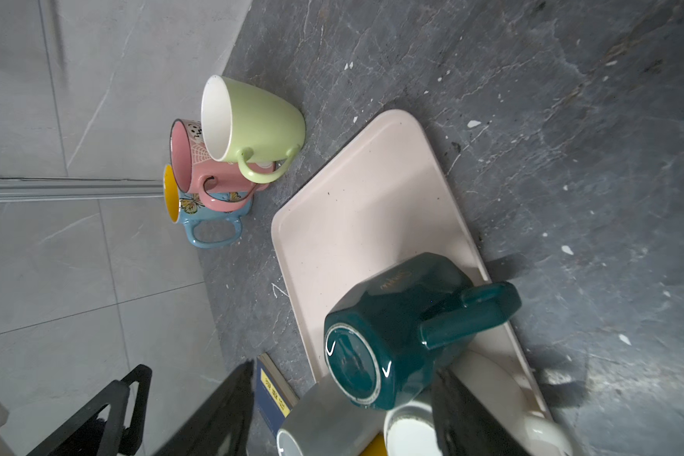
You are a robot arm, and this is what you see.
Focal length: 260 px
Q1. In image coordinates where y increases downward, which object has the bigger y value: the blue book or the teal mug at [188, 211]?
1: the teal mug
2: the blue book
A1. 2

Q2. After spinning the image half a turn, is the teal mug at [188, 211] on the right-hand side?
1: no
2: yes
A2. 2

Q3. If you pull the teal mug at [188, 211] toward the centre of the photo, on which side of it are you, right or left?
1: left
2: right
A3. 2

